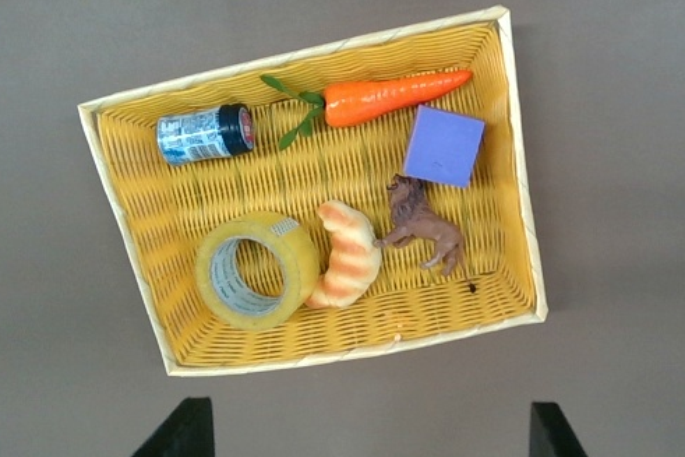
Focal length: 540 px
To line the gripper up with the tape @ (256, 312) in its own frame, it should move 14.1 cm left and 7.7 cm down.
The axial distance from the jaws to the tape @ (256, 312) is 36.6 cm.
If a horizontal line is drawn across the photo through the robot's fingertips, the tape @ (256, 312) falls above it.
